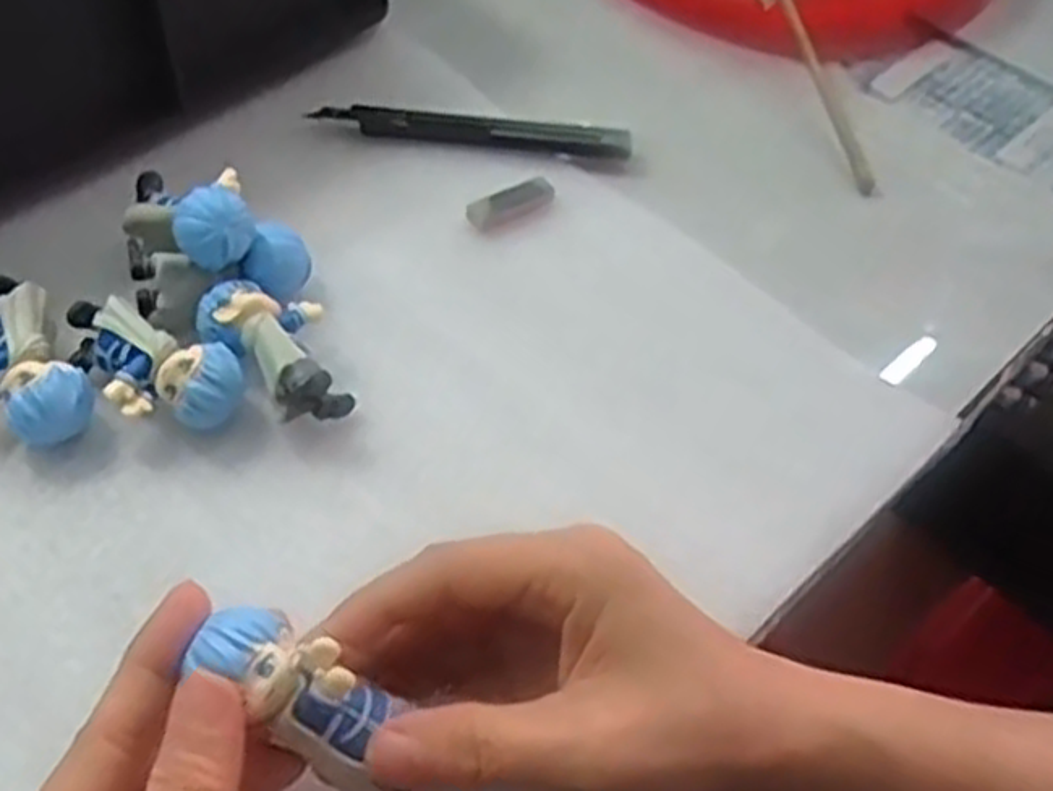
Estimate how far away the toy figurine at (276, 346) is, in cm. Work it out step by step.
Endpoints: (220, 283), (351, 412)
True span ≈ 6.4 cm
Span in pixels = √((351 - 220)² + (412 - 283)²) = 184 px
Focal length ≈ 1110 px
Depth = focal length · true span / span in pixels = 1110 · 6.4 / 184 = 38.6 cm
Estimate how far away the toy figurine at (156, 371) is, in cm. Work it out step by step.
Endpoints: (66, 319), (242, 401)
True span ≈ 6.6 cm
Span in pixels = √((242 - 66)² + (401 - 319)²) = 194 px
Depth = focal length · true span / span in pixels = 1110 · 6.6 / 194 = 37.8 cm
